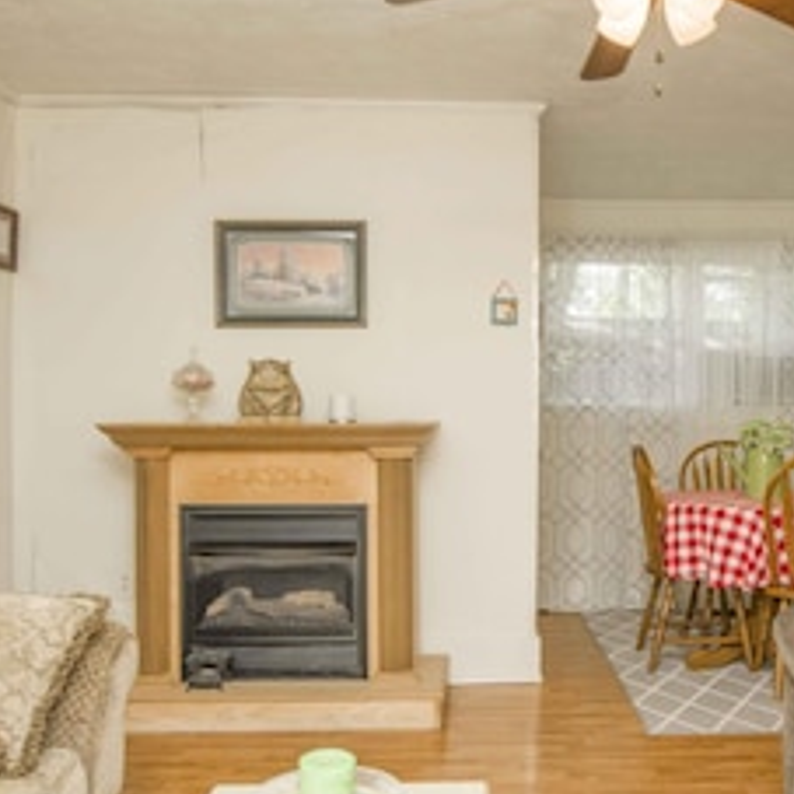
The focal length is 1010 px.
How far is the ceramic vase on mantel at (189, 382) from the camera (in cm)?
401.6
